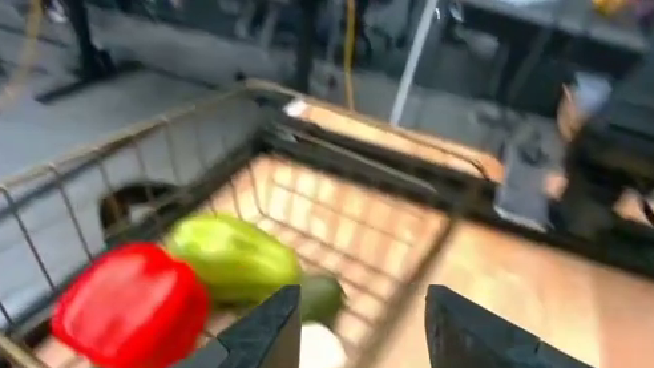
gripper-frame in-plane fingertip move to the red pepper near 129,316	left 12.3cm, down 7.4cm
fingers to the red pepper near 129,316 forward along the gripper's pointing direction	11.6cm
